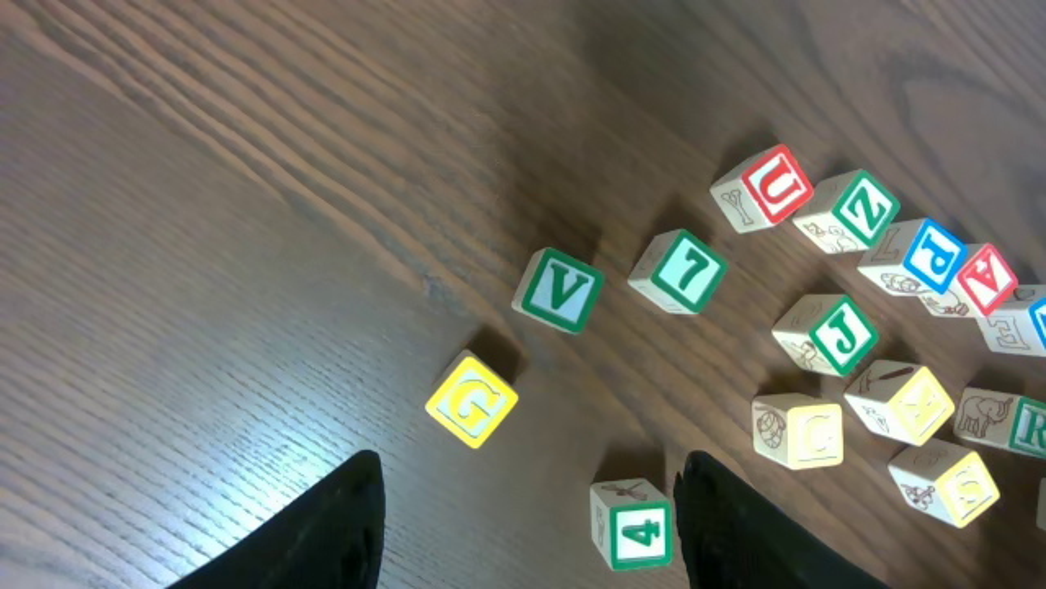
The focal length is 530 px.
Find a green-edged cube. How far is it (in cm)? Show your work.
Position in the image: (680, 270)
Edges: (645, 250), (712, 294)
Apparent size = sqrt((712 - 645)**2 + (294 - 250)**2) = 80 px
Actual size ~ 3.8 cm
Depth = focal length * actual size / apparent size = 530 * 3.8 / 80 = 25.2 cm
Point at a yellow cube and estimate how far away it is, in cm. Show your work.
Position in the image: (474, 400)
Edges: (448, 428), (493, 371)
Apparent size = sqrt((493 - 448)**2 + (428 - 371)**2) = 73 px
Actual size ~ 3.1 cm
Depth = focal length * actual size / apparent size = 530 * 3.1 / 73 = 22.5 cm
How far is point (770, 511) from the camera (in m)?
0.071
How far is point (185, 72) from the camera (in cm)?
23.8
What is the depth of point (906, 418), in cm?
26.5
